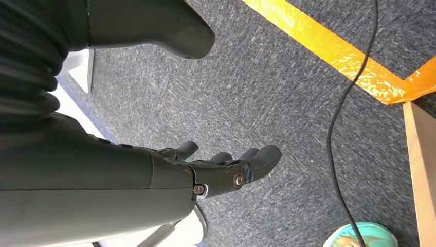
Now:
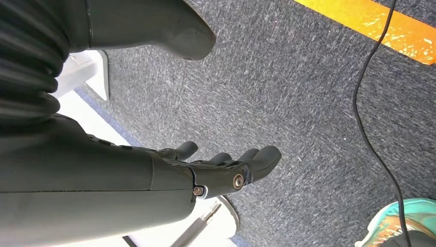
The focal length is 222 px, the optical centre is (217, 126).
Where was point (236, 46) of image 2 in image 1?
[222, 61]
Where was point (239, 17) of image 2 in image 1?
[228, 34]
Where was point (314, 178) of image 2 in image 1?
[281, 195]
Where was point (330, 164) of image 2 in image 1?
[296, 183]
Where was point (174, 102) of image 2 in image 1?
[156, 105]
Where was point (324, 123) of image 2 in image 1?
[294, 144]
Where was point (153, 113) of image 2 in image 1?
[134, 113]
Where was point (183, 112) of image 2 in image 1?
[164, 115]
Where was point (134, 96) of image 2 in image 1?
[117, 93]
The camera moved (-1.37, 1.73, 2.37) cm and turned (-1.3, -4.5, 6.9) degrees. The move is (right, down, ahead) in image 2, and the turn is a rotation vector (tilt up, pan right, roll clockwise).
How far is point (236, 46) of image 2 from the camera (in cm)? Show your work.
Match in image 1: (222, 61)
Lens distortion: small
Corrected for the turn = (222, 61) rotated by (1.3, 4.5, -6.9) degrees = (231, 54)
Disparity in y = 54 - 46 = 8 px, too small to triangulate
Depth ≈ 71.4 cm
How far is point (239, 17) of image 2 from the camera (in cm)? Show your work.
Match in image 1: (228, 34)
Lens distortion: small
Corrected for the turn = (228, 34) rotated by (1.3, 4.5, -6.9) degrees = (234, 26)
Disparity in y = 26 - 17 = 9 px, too small to triangulate
Depth ≈ 66.6 cm
